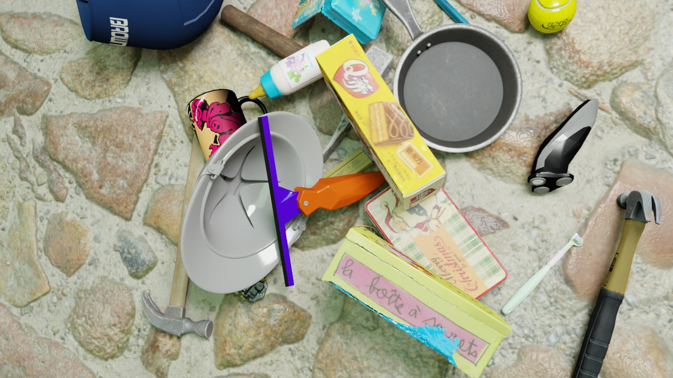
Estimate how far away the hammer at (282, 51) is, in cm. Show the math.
Edge pixels: (224, 6), (332, 153)
Physical size parallel to the image plane: about 29.7 cm
Size in the image = sqrt((332 - 224)^2 + (153 - 6)^2) = 182 px
Focal length: about 480 px
Depth = focal length * physical size / size in the image = 480 * 29.7 / 182 = 78.3 cm
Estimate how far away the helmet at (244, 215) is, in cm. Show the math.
Edge pixels: (292, 113), (203, 289)
Physical size parallel to the image plane: about 28.9 cm
Size in the image = sqrt((292 - 203)^2 + (289 - 113)^2) = 197 px
Depth = focal length * physical size / size in the image = 480 * 28.9 / 197 = 70.4 cm
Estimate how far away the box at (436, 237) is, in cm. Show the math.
Edge pixels: (389, 188), (476, 298)
Physical size parallel to the image plane: about 20.5 cm
Size in the image = sqrt((476 - 389)^2 + (298 - 188)^2) = 140 px
Depth = focal length * physical size / size in the image = 480 * 20.5 / 140 = 70.3 cm
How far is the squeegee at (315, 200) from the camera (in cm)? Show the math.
Edge pixels: (263, 115), (289, 286)
Physical size parallel to the image plane: about 25.0 cm
Size in the image = sqrt((289 - 263)^2 + (286 - 115)^2) = 173 px
Depth = focal length * physical size / size in the image = 480 * 25.0 / 173 = 69.4 cm
